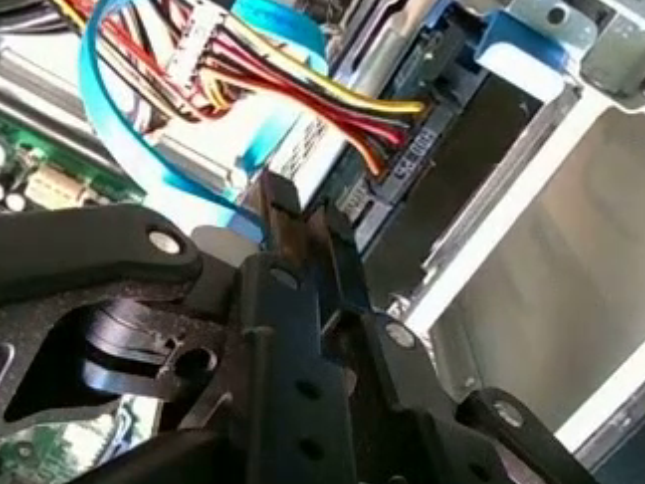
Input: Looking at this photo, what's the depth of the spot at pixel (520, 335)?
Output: About 27 cm.
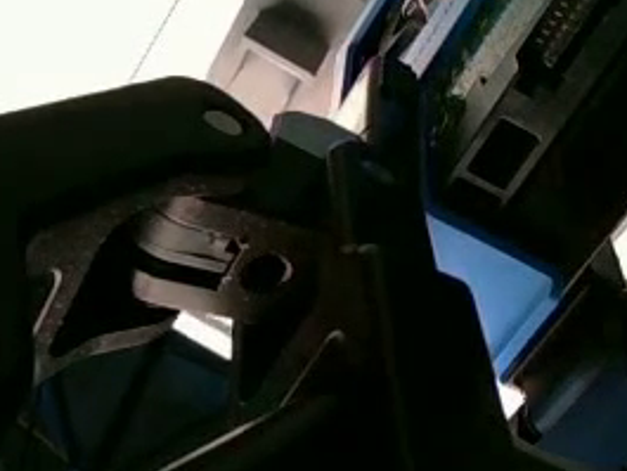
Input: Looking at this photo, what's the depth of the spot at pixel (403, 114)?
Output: About 14 cm.
